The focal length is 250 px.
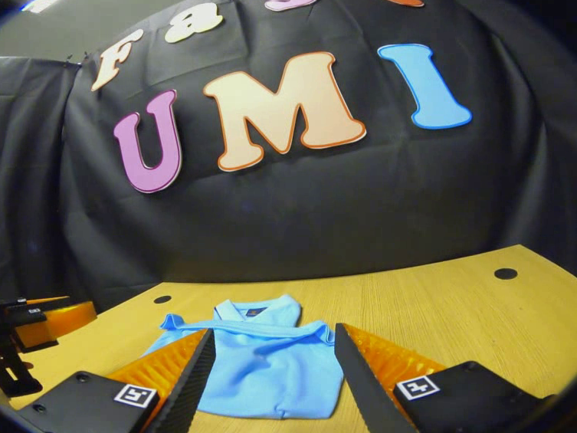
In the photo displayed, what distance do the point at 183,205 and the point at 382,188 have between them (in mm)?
512

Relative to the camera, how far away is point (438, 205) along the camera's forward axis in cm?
48.7

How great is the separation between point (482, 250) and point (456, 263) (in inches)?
4.13

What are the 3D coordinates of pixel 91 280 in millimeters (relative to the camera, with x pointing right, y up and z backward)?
(-805, -291, -729)

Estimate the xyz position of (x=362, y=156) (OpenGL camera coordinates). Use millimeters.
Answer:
(165, 150, -510)

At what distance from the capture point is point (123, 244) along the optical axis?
689 mm

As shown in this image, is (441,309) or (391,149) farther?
(391,149)

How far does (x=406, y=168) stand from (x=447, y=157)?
11.1 centimetres

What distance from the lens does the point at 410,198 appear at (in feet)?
1.646

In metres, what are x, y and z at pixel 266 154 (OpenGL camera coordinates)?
(-0.051, 0.166, -0.556)

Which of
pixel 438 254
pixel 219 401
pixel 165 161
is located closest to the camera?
pixel 219 401

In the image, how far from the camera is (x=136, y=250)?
27.09 inches

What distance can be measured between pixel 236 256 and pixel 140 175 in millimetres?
397

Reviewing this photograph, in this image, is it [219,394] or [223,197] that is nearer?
[219,394]

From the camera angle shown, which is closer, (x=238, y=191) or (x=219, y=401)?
(x=219, y=401)

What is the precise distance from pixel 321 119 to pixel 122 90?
69.1 centimetres

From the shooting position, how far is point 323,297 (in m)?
0.490

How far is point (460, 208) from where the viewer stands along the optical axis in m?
0.475

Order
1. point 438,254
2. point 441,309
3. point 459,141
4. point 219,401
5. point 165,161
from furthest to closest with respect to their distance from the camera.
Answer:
1. point 165,161
2. point 438,254
3. point 459,141
4. point 441,309
5. point 219,401

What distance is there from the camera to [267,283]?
0.620 m

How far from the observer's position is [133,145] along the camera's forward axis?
1.983ft

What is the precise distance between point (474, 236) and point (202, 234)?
72.0 cm

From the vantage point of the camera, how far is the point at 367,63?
0.466 metres
